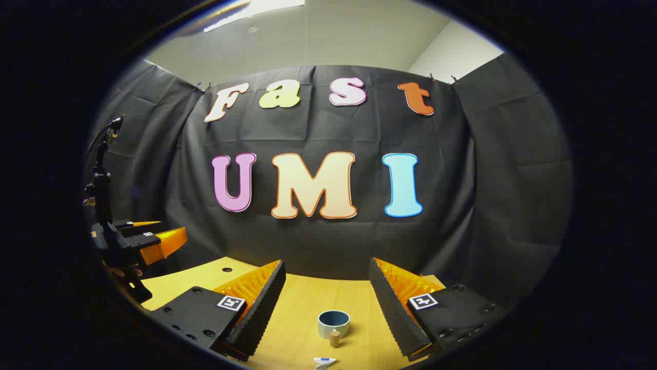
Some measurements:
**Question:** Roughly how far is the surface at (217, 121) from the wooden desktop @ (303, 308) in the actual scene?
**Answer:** 103.0 centimetres

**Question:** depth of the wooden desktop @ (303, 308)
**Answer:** 41.2 centimetres

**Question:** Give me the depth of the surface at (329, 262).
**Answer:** 67.7 centimetres

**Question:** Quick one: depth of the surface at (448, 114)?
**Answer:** 67.2 centimetres

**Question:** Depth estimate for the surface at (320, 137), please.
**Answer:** 73.0 centimetres

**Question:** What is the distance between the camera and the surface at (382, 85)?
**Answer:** 74.5 centimetres

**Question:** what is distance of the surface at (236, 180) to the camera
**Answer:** 69.4 centimetres

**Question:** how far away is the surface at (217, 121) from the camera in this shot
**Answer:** 65.0 centimetres

